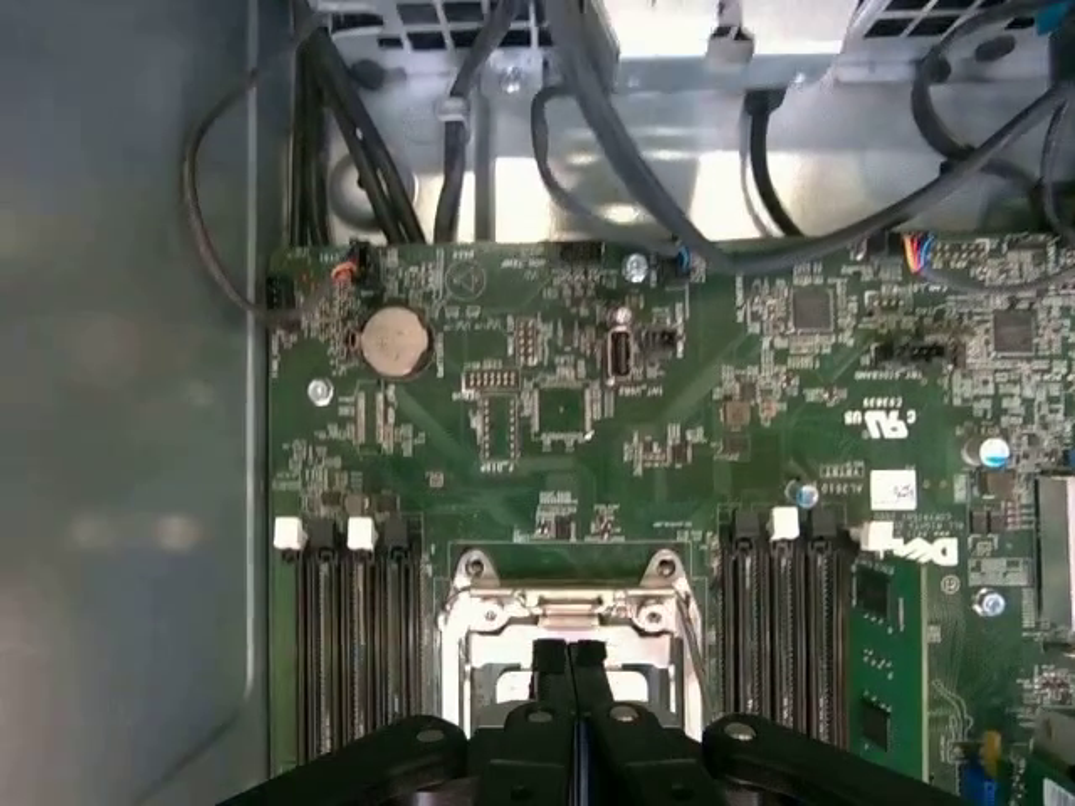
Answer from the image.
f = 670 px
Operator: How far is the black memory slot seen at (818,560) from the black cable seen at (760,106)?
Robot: Around 5.4 inches
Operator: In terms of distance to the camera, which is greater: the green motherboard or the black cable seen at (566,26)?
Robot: The green motherboard
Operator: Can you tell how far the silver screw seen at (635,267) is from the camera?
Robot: Around 7.7 inches
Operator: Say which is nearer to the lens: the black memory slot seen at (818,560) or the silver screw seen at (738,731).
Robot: The silver screw
